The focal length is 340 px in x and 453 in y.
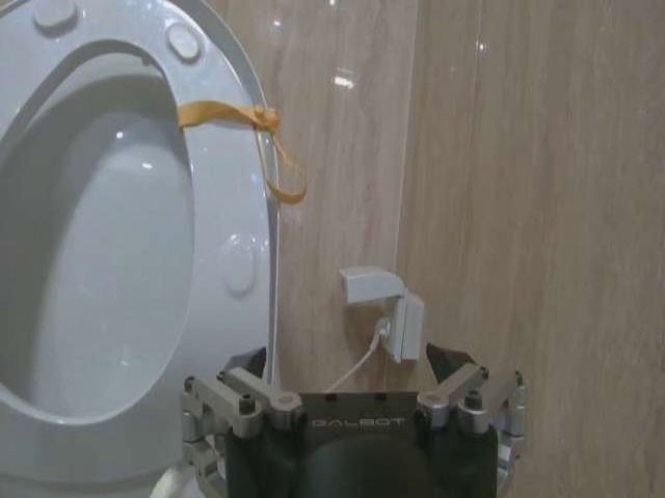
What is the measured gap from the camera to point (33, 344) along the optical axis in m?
0.372

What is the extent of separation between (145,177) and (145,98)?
7.3 centimetres

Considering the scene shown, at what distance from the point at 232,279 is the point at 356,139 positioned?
1.567ft

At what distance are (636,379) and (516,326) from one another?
0.492 ft

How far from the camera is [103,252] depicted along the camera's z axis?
402mm

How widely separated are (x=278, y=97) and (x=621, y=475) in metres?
0.691

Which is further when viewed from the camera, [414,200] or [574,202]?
[414,200]

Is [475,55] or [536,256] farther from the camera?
[475,55]

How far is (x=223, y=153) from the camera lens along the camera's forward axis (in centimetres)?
36.1

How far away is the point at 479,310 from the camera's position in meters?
0.524

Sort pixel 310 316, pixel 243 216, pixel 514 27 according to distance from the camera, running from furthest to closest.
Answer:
1. pixel 310 316
2. pixel 514 27
3. pixel 243 216

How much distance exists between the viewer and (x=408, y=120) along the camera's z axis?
0.773 metres

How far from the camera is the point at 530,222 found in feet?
1.437

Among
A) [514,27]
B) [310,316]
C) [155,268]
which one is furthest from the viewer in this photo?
[310,316]

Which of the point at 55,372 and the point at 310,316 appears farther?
the point at 310,316

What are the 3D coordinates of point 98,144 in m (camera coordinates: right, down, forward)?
(-0.290, -0.100, 0.404)

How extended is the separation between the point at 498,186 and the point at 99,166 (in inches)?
21.59

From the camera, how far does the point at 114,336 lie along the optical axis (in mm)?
398

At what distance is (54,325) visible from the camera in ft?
1.257

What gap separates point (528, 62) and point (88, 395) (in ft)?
2.140

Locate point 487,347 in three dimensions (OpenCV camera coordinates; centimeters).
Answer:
(22.6, 10.4, 49.5)

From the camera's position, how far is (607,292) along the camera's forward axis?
33.1cm

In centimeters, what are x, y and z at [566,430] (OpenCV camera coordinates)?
(25.1, 14.4, 35.9)
